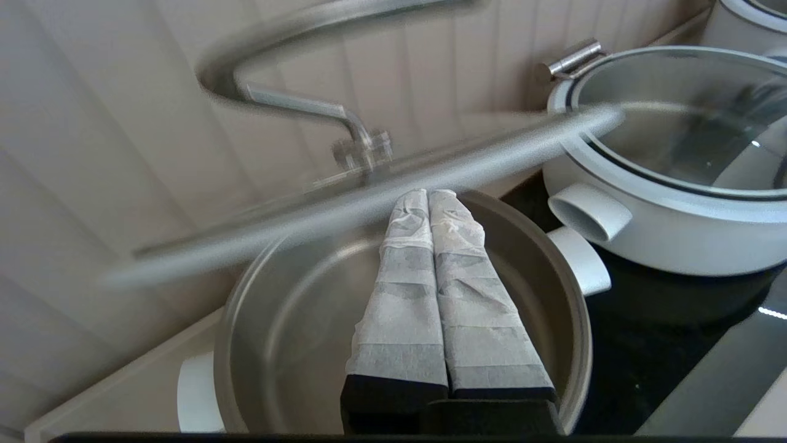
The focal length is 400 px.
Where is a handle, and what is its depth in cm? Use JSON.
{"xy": [588, 268], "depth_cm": 37.4}
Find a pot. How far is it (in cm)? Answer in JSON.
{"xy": [668, 191], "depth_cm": 38.4}
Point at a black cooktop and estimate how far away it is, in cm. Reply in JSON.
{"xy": [665, 314], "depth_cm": 42.9}
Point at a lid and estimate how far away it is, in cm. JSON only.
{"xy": [698, 139], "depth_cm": 55.3}
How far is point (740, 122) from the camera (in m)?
0.547
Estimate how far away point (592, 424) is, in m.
0.373
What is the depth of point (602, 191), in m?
0.423
